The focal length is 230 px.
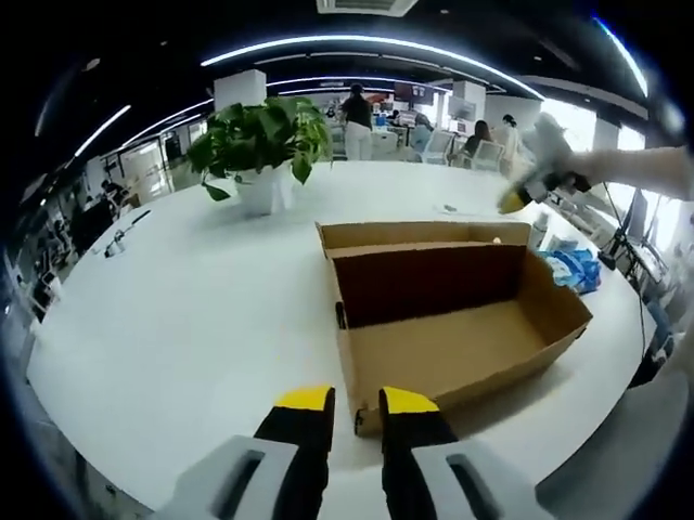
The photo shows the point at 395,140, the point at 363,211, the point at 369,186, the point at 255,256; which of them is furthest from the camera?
the point at 395,140

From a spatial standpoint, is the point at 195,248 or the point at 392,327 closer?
the point at 392,327

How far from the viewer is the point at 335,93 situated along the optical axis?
466.4 centimetres

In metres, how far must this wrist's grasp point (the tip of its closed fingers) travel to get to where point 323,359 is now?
0.127

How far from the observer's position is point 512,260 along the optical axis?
28.2 centimetres

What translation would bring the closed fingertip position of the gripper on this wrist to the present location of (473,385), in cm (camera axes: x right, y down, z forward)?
(8.3, 2.1, 1.0)

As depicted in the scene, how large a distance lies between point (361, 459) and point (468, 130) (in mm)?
4119

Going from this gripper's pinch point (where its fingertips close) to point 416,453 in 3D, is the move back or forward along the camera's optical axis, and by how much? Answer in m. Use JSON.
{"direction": "back", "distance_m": 0.070}

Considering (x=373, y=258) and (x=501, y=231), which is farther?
(x=501, y=231)

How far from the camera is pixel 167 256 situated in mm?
395

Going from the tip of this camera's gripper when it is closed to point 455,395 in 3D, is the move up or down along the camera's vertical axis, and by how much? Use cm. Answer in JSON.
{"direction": "down", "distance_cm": 3.1}

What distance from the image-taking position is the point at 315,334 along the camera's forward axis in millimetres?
267

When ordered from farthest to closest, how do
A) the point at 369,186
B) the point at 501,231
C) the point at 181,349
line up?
the point at 369,186 → the point at 501,231 → the point at 181,349

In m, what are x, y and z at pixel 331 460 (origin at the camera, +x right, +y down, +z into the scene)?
(-0.024, 0.160, 0.159)

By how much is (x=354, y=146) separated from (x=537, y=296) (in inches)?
107.88

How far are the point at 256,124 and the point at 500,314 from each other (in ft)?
1.737

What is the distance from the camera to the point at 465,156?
2530 mm

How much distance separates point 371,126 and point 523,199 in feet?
8.883

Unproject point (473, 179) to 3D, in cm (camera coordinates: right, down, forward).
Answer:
(52.5, -47.5, 87.0)

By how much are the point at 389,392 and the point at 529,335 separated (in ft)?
0.925

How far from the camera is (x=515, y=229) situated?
30.2 cm

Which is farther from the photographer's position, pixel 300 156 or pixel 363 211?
pixel 363 211

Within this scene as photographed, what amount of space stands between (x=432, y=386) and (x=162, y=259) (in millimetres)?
590

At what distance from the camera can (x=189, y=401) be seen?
182 mm

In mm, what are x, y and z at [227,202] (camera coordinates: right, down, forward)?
(-422, -262, 615)

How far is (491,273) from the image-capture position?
28.7 centimetres

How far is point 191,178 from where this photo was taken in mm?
3505
